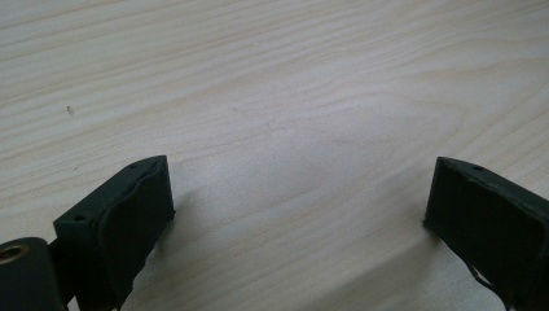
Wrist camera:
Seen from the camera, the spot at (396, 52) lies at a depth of 5.2in.
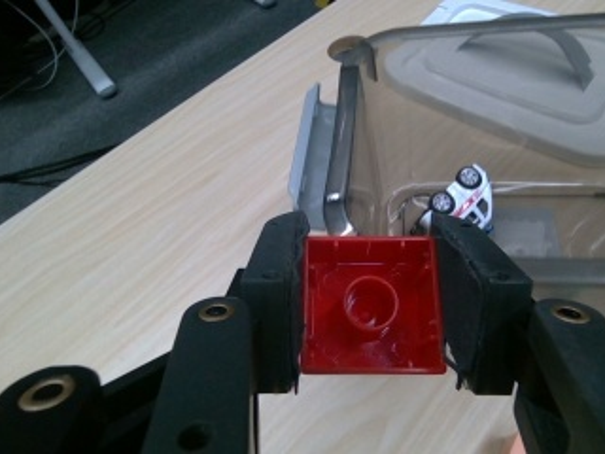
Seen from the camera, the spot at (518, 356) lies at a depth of 2.8in.
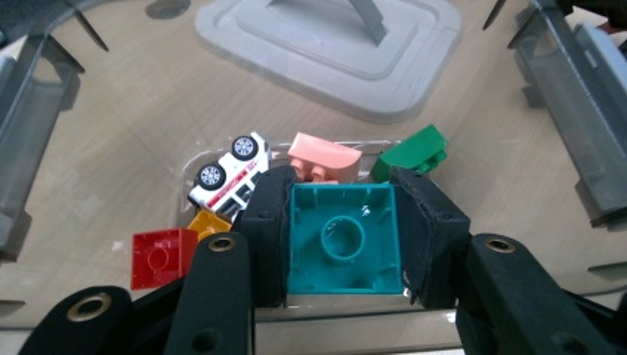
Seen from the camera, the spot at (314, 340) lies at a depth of 7.9in.
